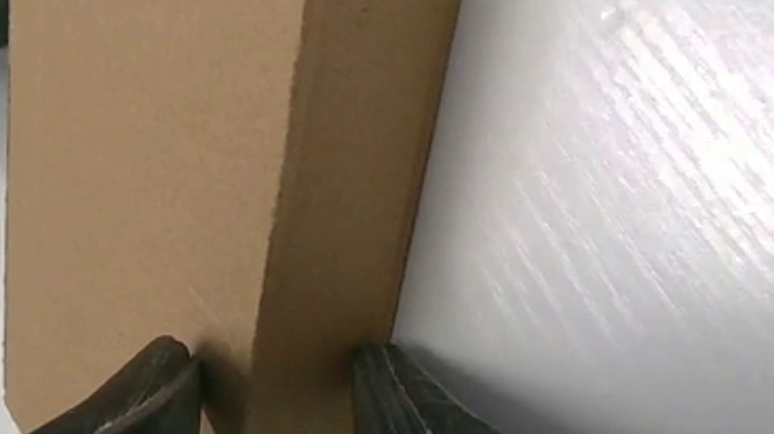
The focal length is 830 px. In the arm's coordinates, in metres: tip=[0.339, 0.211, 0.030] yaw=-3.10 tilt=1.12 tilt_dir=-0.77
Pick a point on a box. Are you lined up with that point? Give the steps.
Box: pixel (195, 68)
Going straight down, the gripper lands at: (278, 354)
Gap right in the picture ≈ -0.008 m
Gap up in the picture ≈ 0.049 m
Picture right, in the arm's axes = (cos(yaw), sin(yaw)) = (cos(-3.10), sin(-3.10)) = (-0.999, -0.042)
Picture up, in the arm's axes = (-sin(yaw), cos(yaw)) = (0.042, -0.999)
Move = gap right × picture right + gap up × picture up = -0.008 × (-0.999, -0.042) + 0.049 × (0.042, -0.999) = (0.010, -0.049) m
Goal = tip + move = (0.339, 0.211) + (0.010, -0.049) = (0.349, 0.162) m
Length of the move = √(0.010² + (-0.049)²) = 0.050 m
Lined up (within 0.02 m)? 0.050 ≥ 0.02, so no
